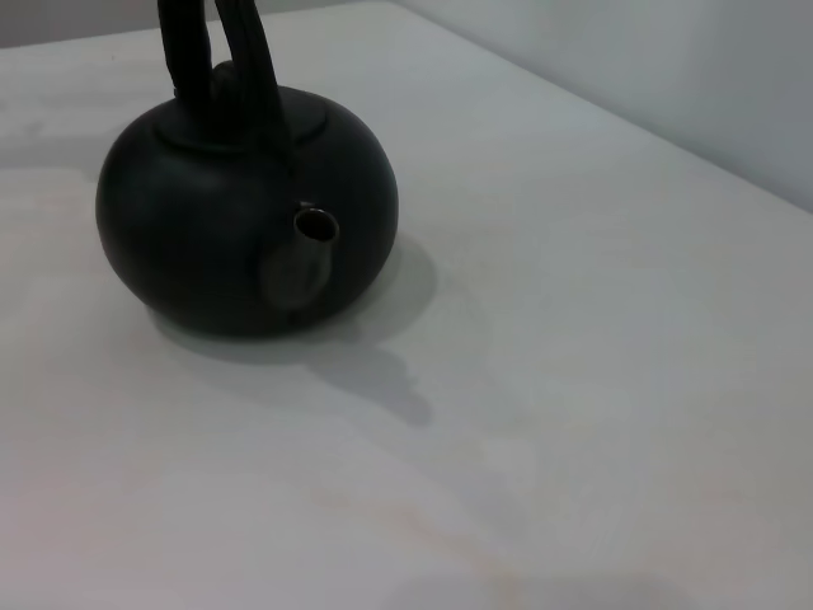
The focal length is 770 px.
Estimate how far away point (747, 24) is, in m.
0.444
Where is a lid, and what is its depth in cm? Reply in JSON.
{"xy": [241, 120], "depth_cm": 30.8}
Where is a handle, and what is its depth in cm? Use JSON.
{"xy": [241, 64], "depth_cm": 28.0}
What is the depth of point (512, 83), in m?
0.603
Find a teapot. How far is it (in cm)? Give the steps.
Location: (191, 228)
Edges: (123, 132), (396, 224)
Span in pixels = sqrt((396 - 123)**2 + (224 - 132)**2) = 288 px
Physical span ~ 12.3 cm
Distance = focal length * physical span / span in pixels = 770 * 12.3 / 288 = 32.9 cm
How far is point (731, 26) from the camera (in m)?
0.454
